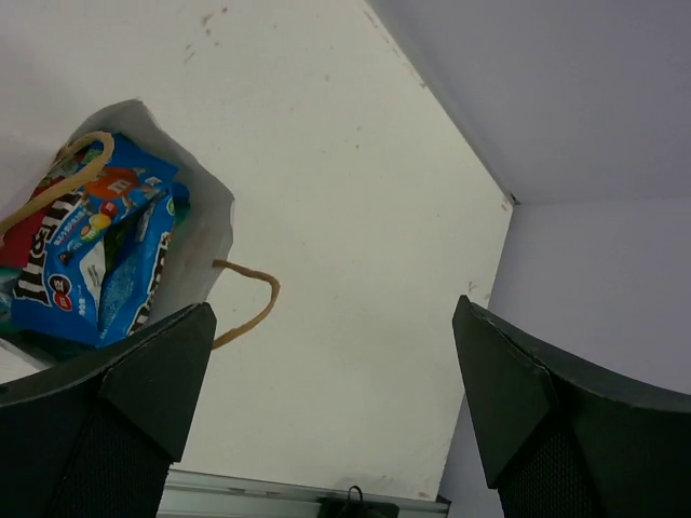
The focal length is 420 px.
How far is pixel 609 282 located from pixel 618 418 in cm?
97.3

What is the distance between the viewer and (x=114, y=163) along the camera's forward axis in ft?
0.88

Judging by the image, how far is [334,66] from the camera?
1.992 ft

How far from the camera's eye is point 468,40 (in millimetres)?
690

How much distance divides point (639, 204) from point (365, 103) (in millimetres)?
680

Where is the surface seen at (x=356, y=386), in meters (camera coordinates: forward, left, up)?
(0.676, -0.007, -0.200)

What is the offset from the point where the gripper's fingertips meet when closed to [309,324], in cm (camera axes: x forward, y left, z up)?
(45.1, 5.3, -6.3)

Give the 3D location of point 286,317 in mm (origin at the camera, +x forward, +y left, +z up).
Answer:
(570, 89, -75)

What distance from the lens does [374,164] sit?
677 mm

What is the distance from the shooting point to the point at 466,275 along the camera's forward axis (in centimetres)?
90.5

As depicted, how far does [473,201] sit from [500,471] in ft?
2.83

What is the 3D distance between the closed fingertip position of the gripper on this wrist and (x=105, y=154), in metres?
0.20

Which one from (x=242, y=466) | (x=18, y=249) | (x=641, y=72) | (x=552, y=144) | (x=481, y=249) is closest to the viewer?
(x=18, y=249)

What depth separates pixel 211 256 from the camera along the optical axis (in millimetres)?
281

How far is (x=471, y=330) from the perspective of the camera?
0.13m

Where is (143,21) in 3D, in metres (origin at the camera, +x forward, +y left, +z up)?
(0.422, 0.212, 0.245)

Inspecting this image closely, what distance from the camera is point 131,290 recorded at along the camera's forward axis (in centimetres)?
26.5

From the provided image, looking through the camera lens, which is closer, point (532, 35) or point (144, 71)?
point (144, 71)

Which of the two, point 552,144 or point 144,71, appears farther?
point 552,144

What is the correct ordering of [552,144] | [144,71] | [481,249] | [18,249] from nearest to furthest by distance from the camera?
[18,249], [144,71], [552,144], [481,249]

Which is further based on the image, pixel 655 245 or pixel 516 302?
pixel 516 302

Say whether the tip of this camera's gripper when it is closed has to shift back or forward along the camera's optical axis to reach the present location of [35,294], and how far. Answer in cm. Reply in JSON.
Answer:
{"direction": "forward", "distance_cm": 9.4}

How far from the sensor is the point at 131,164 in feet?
0.89

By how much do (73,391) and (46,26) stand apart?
0.43 m

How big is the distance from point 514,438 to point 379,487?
728mm

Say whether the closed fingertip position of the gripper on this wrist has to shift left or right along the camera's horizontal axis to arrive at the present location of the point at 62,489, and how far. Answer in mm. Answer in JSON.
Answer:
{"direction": "left", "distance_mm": 42}

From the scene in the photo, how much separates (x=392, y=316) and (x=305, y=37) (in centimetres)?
45.3
